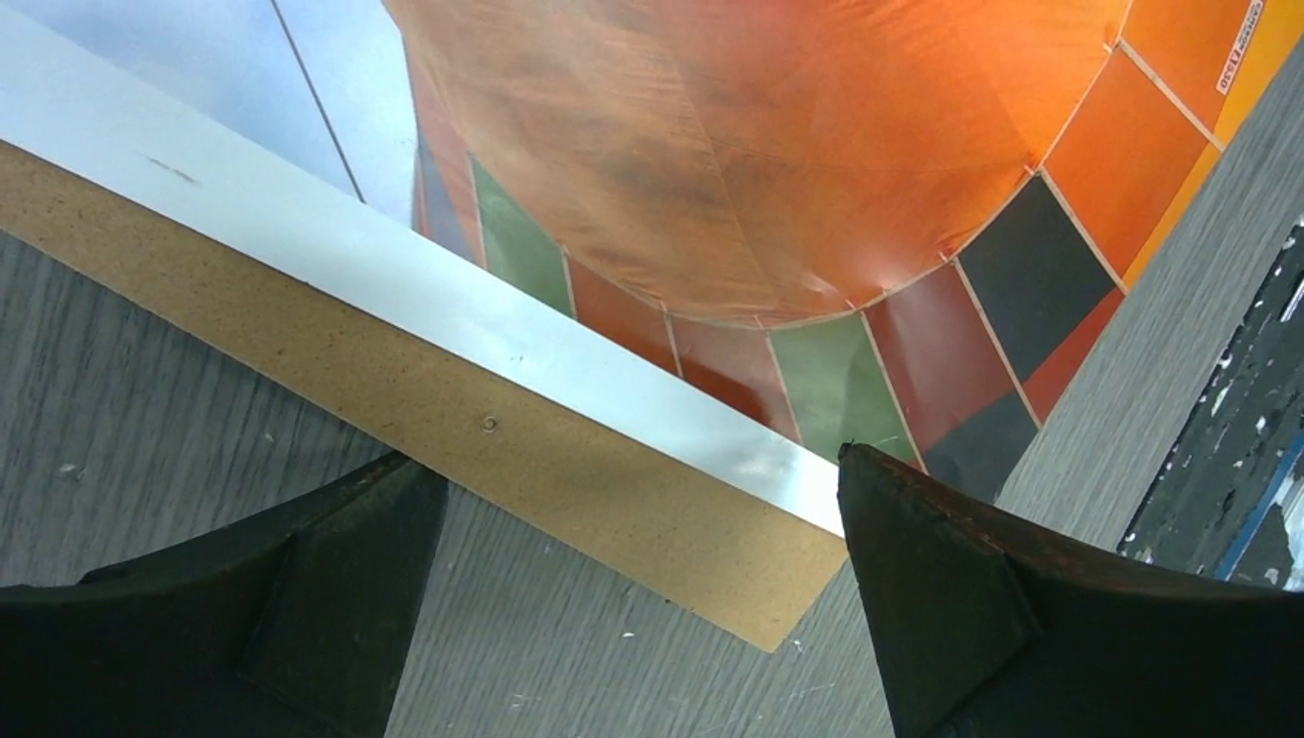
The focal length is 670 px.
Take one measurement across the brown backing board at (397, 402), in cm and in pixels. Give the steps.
True span ~ 2.2 cm
Edges: (380, 439), (426, 343)
Apparent span = sqrt((426 - 380)**2 + (439 - 343)**2) = 106 px
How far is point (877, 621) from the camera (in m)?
0.124
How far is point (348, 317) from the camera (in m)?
0.123
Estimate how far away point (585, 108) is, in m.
0.123
